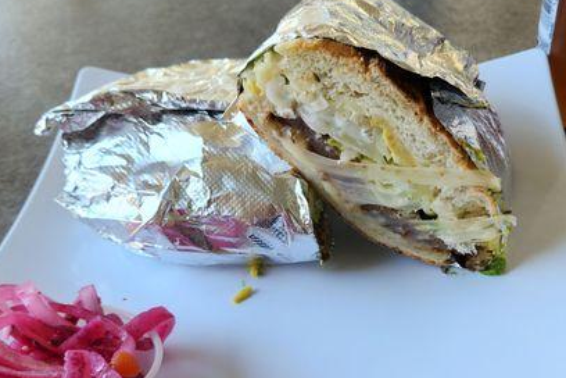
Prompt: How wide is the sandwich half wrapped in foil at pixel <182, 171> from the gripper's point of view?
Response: 0.08 meters

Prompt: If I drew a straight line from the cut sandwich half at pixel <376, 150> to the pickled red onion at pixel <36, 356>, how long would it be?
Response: 0.14 meters

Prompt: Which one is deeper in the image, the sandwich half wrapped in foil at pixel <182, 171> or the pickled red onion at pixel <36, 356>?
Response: the sandwich half wrapped in foil

